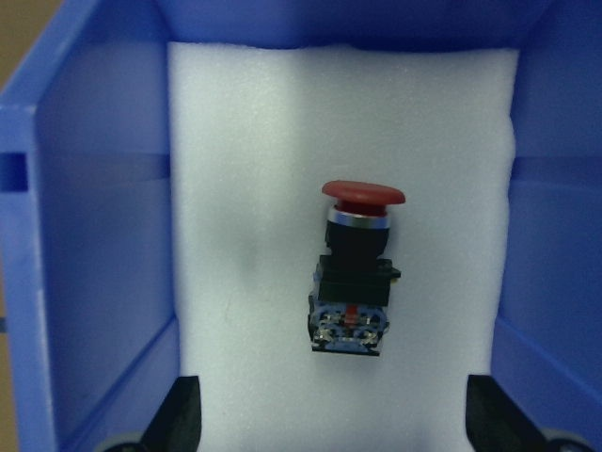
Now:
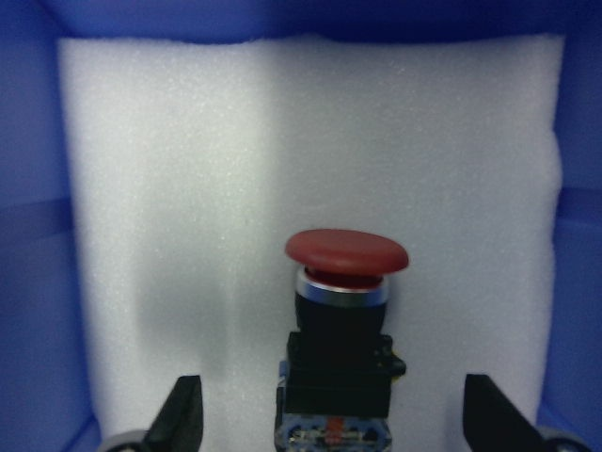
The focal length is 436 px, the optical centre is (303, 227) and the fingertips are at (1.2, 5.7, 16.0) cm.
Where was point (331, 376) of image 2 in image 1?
[350, 276]
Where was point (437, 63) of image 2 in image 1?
[430, 67]
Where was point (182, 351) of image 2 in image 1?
[241, 268]
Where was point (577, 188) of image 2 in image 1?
[526, 157]
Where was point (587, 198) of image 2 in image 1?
[534, 164]
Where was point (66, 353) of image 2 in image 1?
[160, 266]
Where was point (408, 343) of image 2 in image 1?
[403, 267]
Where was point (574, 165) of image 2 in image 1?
[524, 140]
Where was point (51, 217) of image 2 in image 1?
[155, 166]
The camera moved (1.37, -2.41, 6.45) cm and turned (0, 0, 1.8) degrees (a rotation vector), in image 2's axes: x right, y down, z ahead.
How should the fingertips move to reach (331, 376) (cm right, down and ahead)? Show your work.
In image 1: (350, 276)
Lens distortion: small
Without the rotation = (350, 276) rotated by (0, 0, -1.8) degrees = (352, 274)
Parallax in y = 274 - 376 = -102 px
Pixels from centre = 274 - 227 = 47 px
Depth = (focal length * move down - pixels from centre * move ahead) / parallax = (436 * (-2.41) - 47 * 6.45) / (-102) = (-1050.76 - 303.15) / (-102) = -1353.91 / (-102) = 13.3 cm
Right of the camera = (x - centre x) * depth / focal length = (331 - 303) * 13.3 / 436 = 0.9 cm
Down from the camera = (y - centre y) * depth / focal length = (376 - 227) * 13.3 / 436 = 4.5 cm
Offset = (right, down, depth) - fingertips = (0.9, 4.5, 13.3) - (1.2, 5.7, 16.0) = (-0.3, -1.2, -2.7) cm
Would closing now pinch that exact spot? maybe
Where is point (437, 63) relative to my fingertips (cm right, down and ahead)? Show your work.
In image 1: (430, 67)
Lens distortion: small
Without the rotation = (430, 67) rotated by (0, 0, -1.8) degrees = (425, 63)
Parallax in x = 425 - 437 = -12 px
Pixels from centre = 425 - 303 = 122 px
Depth = (focal length * move right - pixels from centre * move ahead) / parallax = (436 * 1.37 - 122 * 6.45) / (-12) = (597.32 - 786.9) / (-12) = -189.58 / (-12) = 15.8 cm
Right of the camera = (x - centre x) * depth / focal length = (437 - 303) * 15.8 / 436 = 4.9 cm
Down from the camera = (y - centre y) * depth / focal length = (63 - 227) * 15.8 / 436 = -5.9 cm
Offset = (right, down, depth) - fingertips = (4.9, -5.9, 15.8) - (1.2, 5.7, 16.0) = (3.7, -11.6, -0.2) cm
Would closing now pinch that exact spot? no
